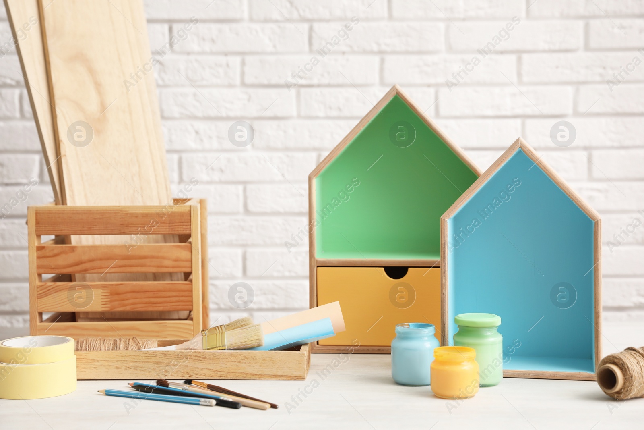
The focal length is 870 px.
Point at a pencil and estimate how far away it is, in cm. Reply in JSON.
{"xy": [157, 396], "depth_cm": 122.4}
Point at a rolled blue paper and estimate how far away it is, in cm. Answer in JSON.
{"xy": [297, 336], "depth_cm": 135.5}
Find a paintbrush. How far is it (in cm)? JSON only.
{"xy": [223, 337], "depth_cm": 132.9}
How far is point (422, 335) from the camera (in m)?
1.30
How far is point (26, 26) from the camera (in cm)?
153.1
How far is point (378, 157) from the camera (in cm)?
163.9
